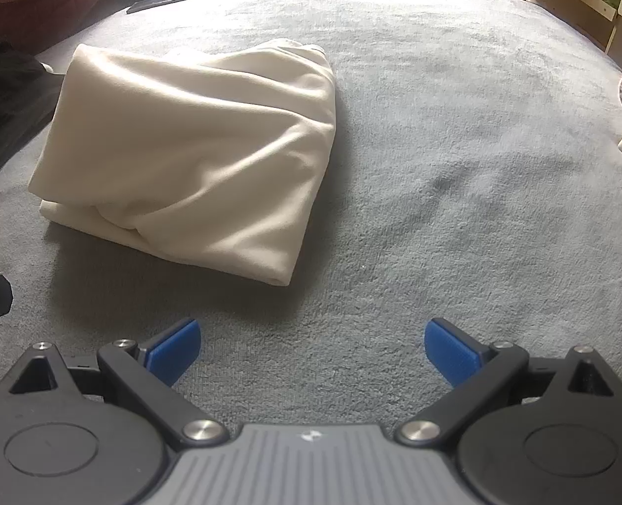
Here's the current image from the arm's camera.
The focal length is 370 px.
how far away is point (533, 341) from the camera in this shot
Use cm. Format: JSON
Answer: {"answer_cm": 19.9}
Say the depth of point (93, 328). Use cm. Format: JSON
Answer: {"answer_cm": 20.7}
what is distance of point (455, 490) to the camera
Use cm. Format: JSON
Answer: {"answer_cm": 4.4}
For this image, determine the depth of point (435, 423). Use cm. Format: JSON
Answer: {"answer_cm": 6.1}
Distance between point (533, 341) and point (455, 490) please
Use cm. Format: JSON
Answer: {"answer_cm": 19.7}
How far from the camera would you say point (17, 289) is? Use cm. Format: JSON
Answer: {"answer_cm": 22.4}
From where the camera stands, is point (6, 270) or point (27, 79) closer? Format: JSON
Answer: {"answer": "point (6, 270)"}
